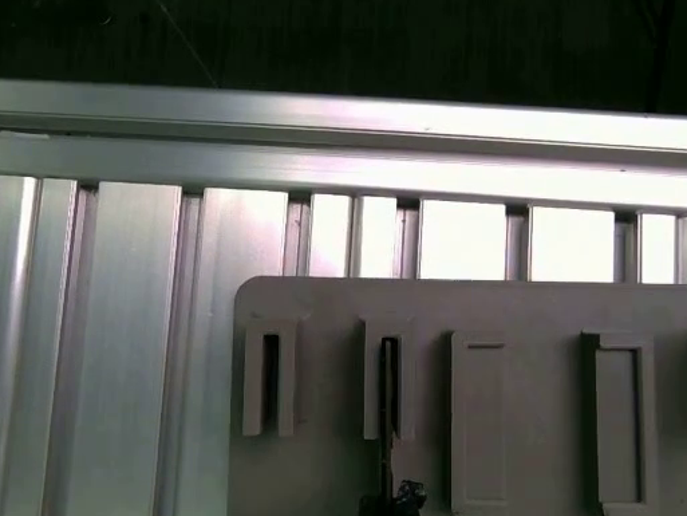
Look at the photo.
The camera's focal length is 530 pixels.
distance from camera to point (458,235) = 19 centimetres.
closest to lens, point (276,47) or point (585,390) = Point (585,390).
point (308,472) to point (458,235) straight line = 10 centimetres.
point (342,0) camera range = 104 centimetres.
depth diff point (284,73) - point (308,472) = 84 centimetres.
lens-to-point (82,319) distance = 18 centimetres.
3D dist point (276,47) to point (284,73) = 5 centimetres.
